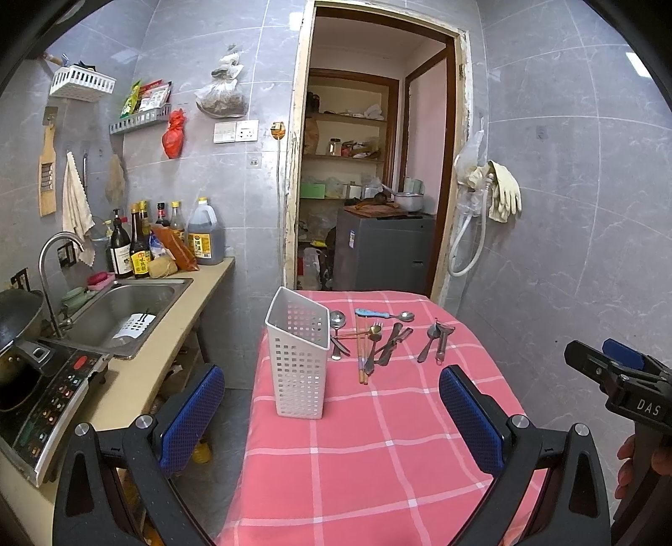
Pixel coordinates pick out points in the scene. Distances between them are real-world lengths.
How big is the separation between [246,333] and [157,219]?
2.103 ft

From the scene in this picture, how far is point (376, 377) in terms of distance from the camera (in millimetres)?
447

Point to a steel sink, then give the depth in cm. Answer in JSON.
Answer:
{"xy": [122, 307], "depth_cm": 68.6}

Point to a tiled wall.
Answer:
(567, 210)

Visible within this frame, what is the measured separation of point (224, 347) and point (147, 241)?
2.032 ft

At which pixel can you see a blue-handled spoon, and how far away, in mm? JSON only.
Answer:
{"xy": [382, 314], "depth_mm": 640}

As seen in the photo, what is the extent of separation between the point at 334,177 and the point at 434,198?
101.1 cm

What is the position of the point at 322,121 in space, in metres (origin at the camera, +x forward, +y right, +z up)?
(1.919, -0.082, 1.512)

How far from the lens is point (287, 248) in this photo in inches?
39.64

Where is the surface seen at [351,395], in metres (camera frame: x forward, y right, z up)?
(0.405, 0.032, -0.168)

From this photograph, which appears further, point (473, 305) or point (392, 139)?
point (392, 139)

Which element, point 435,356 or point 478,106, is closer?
point 435,356

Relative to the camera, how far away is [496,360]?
2.932 ft

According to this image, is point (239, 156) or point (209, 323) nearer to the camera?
point (239, 156)

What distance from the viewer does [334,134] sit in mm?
1980

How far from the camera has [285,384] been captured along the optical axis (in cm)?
32.5

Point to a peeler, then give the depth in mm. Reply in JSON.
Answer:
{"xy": [442, 341], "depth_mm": 518}

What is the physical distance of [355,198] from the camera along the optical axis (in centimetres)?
209.5

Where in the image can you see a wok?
(17, 315)

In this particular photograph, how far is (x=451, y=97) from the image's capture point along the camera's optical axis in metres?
0.85

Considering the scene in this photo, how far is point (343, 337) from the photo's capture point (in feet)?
1.86

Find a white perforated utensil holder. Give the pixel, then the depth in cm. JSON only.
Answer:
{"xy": [300, 357], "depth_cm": 30.4}

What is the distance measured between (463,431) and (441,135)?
1.69 m
